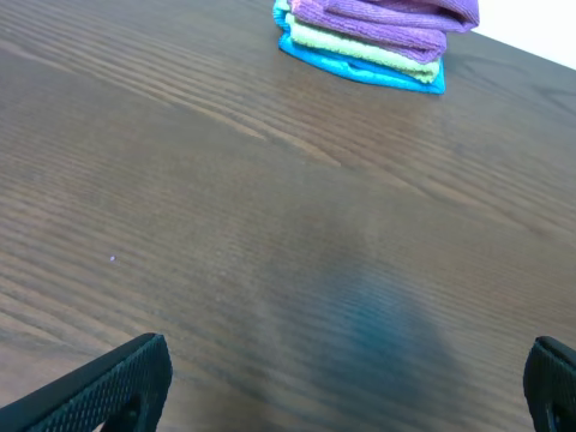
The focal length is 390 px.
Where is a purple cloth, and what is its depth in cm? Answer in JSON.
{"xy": [403, 24], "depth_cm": 35.1}
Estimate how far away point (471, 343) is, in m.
0.24
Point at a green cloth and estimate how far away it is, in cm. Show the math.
Location: (310, 36)
Opposite edges: (290, 27), (437, 74)
Size in the image = √((437 − 290)² + (74 − 27)²) = 154 px
Physical size ≈ 14.8 cm
Depth = focal length × physical size / size in the image = 390 × 14.8 / 154 = 37.5 cm
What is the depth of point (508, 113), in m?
0.42
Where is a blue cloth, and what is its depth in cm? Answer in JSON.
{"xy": [366, 72], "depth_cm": 38.0}
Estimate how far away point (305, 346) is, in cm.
21.2
